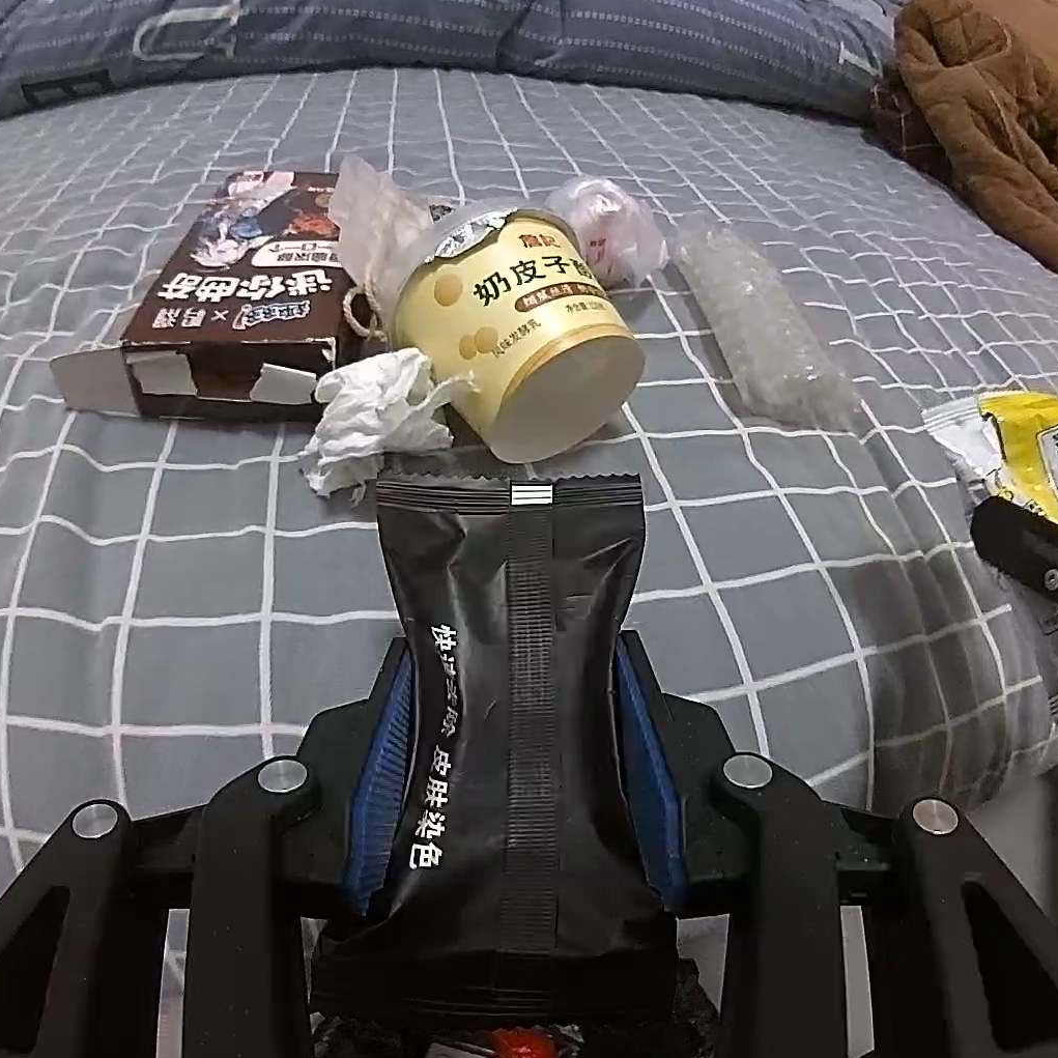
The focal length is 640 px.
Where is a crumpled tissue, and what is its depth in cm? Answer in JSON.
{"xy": [373, 428], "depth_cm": 19.3}
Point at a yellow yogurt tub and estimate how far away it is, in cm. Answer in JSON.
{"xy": [518, 335], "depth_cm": 19.8}
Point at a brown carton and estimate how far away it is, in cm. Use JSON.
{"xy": [238, 293], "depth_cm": 22.7}
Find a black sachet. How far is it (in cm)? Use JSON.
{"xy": [518, 656], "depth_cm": 11.5}
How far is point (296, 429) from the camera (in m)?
0.244
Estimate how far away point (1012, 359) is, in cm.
36.8
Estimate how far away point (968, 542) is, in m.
0.246
